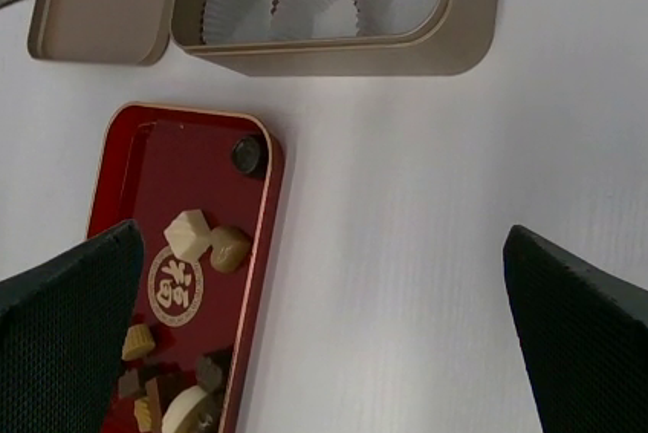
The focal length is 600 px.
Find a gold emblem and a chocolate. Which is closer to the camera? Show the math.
Gold emblem: at (174, 283), depth ≈ 41.0 cm
Chocolate: at (213, 367), depth ≈ 36.4 cm
Comparison: 36.4 < 41.0
Answer: chocolate
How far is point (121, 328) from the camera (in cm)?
13.4
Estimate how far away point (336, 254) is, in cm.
34.3
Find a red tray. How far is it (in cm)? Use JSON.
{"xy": [165, 166], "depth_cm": 43.3}
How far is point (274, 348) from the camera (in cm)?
35.9
